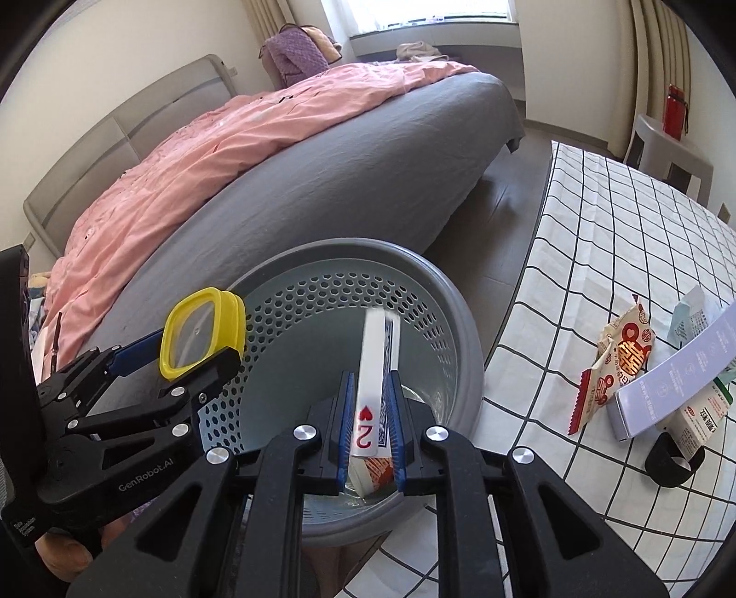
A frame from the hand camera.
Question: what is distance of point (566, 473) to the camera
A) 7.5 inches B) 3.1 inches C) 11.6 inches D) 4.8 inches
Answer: D

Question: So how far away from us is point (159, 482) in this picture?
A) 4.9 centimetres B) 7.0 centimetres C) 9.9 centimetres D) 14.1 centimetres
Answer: B

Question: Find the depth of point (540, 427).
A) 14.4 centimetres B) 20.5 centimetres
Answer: A

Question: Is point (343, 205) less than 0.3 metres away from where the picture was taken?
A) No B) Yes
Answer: A

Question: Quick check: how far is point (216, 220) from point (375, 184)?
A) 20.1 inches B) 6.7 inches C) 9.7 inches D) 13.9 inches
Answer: C

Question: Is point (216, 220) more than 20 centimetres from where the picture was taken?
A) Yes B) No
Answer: A

